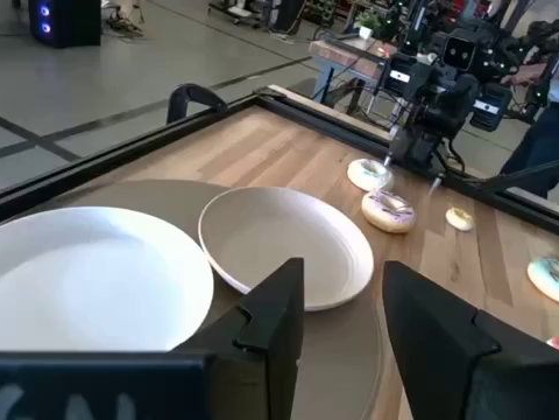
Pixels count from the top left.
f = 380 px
From where the picture was taken, the spot at pixel 550,231 is about 71 cm away.
From where the picture was taken, the spot at pixel 333,124 is about 85 cm away.
From where the picture was taken, the spot at pixel 390,256 is about 51 cm away.
From where the picture was taken, the spot at pixel 236,60 is about 468 cm away.
